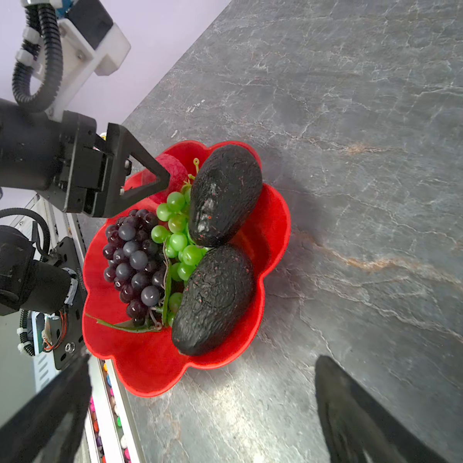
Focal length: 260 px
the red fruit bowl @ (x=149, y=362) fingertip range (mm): 176
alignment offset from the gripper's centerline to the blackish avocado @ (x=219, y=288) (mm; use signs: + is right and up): (+16, -44)
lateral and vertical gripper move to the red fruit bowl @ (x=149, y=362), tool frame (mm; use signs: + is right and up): (-46, -135)
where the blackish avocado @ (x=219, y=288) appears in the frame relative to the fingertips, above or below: above
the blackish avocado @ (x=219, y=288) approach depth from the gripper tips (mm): 95
